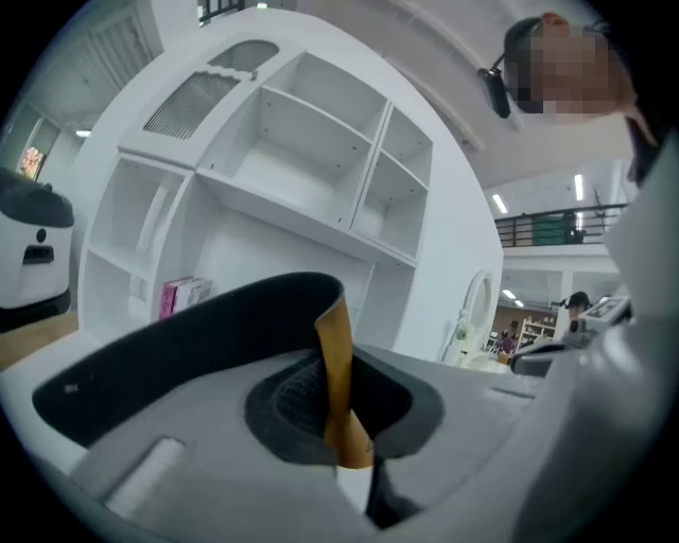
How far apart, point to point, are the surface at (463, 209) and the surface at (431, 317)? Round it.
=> About 35 inches apart.
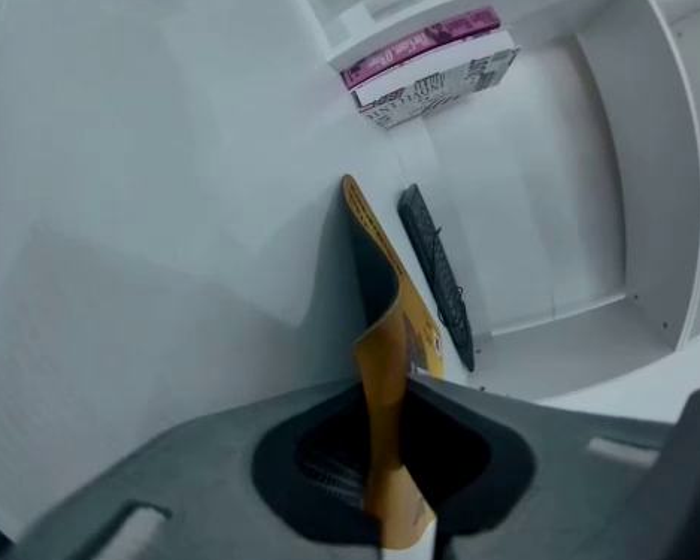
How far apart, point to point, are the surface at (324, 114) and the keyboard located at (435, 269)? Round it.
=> About 11 inches apart.
